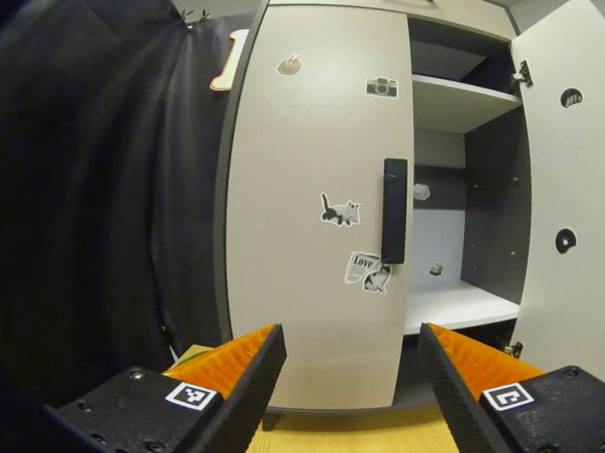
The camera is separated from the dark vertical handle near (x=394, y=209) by 30.2 cm.
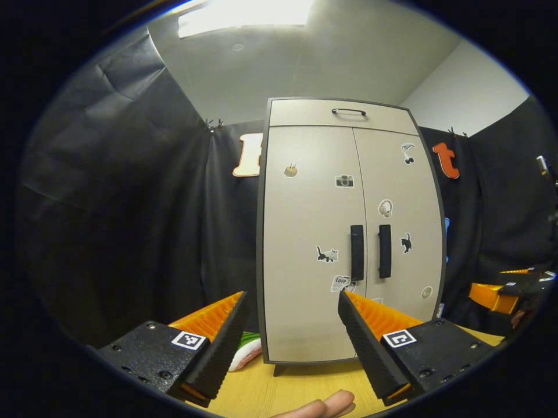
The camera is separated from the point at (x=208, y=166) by 90.7 cm.
